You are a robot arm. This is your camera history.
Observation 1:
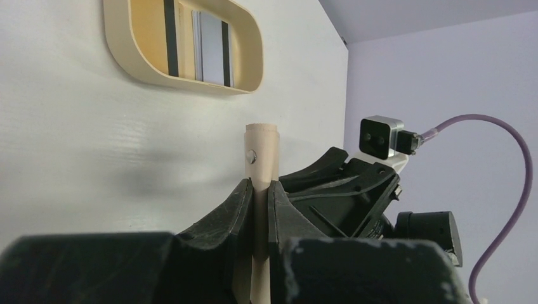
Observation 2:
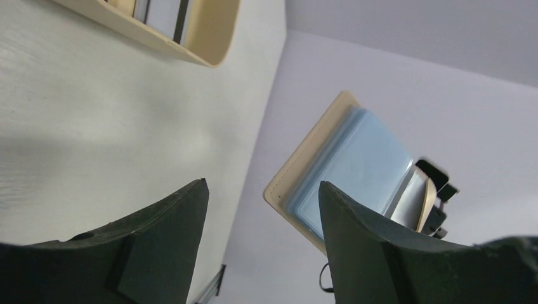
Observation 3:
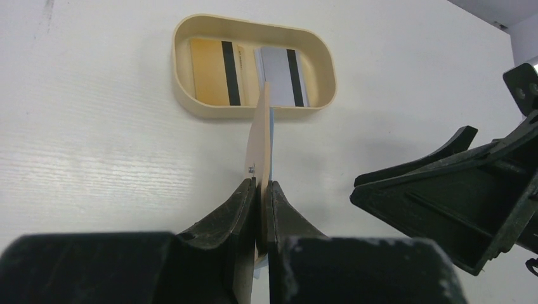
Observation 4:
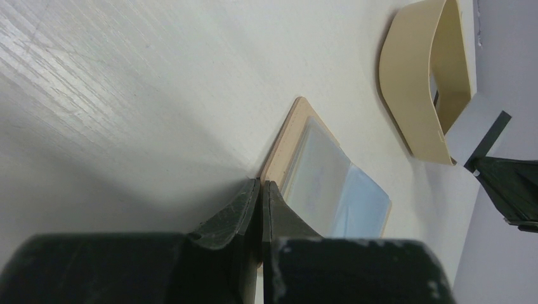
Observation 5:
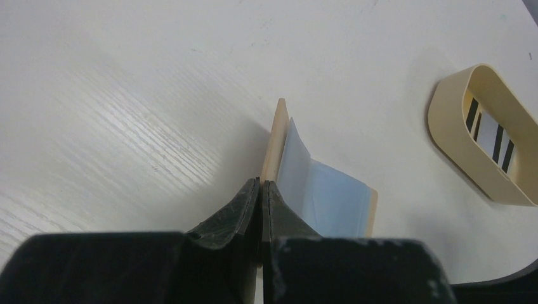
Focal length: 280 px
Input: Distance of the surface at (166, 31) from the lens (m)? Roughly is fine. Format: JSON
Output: {"answer_m": 0.20}
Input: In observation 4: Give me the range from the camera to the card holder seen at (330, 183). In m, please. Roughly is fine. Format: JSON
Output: {"answer_m": 0.20}
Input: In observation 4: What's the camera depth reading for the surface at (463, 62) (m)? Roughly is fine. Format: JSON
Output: {"answer_m": 0.29}
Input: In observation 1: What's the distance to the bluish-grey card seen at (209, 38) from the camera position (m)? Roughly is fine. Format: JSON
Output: {"answer_m": 0.32}
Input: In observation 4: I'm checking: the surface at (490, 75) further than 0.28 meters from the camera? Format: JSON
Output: {"answer": true}
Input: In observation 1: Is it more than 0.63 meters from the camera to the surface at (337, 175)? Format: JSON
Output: {"answer": false}
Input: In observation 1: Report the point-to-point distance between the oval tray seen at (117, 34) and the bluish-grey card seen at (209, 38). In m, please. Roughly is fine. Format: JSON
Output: {"answer_m": 0.13}
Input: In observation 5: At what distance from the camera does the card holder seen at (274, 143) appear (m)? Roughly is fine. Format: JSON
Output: {"answer_m": 0.16}
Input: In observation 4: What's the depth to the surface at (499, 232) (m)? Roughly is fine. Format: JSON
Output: {"answer_m": 0.72}
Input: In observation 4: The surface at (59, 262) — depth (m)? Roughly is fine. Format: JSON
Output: {"answer_m": 0.03}
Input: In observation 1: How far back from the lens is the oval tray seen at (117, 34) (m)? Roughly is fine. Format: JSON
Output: {"answer_m": 0.21}
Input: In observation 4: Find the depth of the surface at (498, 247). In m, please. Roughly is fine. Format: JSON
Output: {"answer_m": 0.70}
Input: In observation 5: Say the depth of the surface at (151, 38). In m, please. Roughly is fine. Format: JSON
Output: {"answer_m": 0.19}
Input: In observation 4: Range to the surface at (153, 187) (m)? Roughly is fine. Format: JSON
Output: {"answer_m": 0.11}
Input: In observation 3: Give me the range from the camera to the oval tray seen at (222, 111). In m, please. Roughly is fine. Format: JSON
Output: {"answer_m": 0.28}
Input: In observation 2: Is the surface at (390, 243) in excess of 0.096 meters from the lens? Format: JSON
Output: {"answer": false}
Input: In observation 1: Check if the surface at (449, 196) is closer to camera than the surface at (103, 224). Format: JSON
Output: {"answer": false}
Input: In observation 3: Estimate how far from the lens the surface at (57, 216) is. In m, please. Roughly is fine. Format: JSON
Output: {"answer_m": 0.23}
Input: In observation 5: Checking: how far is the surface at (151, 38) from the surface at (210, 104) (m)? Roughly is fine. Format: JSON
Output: {"answer_m": 0.06}
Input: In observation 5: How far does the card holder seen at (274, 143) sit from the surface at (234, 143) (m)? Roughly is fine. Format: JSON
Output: {"answer_m": 0.06}
